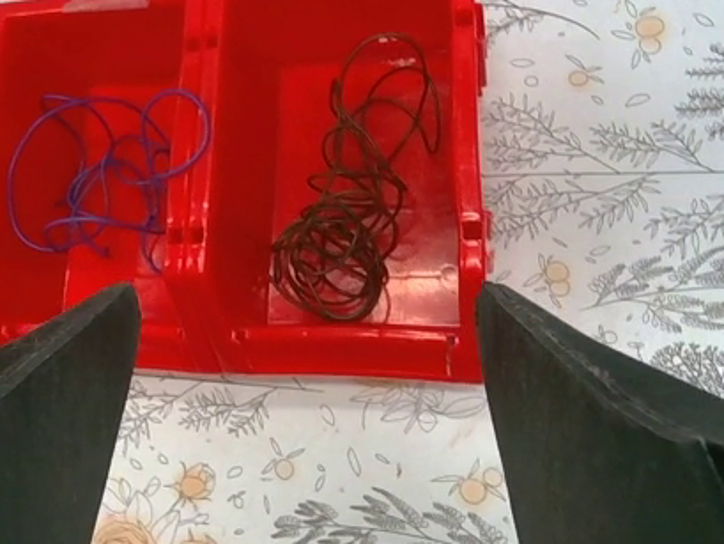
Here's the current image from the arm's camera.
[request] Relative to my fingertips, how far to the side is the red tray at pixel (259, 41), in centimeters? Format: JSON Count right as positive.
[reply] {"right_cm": -2.6}
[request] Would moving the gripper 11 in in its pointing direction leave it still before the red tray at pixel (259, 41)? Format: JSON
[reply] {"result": false}
